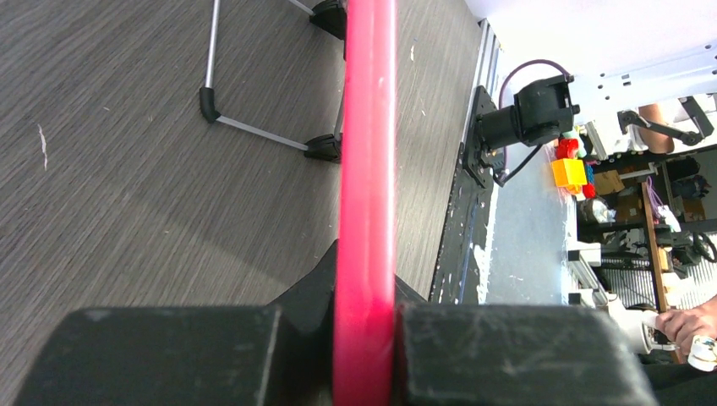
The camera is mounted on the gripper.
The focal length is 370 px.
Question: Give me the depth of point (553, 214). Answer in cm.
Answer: 87.0 cm.

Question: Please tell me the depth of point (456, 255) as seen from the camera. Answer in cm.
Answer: 50.3 cm.

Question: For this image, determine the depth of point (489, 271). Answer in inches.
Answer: 22.3 in.

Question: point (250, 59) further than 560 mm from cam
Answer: No.

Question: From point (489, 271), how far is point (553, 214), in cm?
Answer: 41.1 cm.

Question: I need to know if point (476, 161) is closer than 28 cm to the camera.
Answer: No.

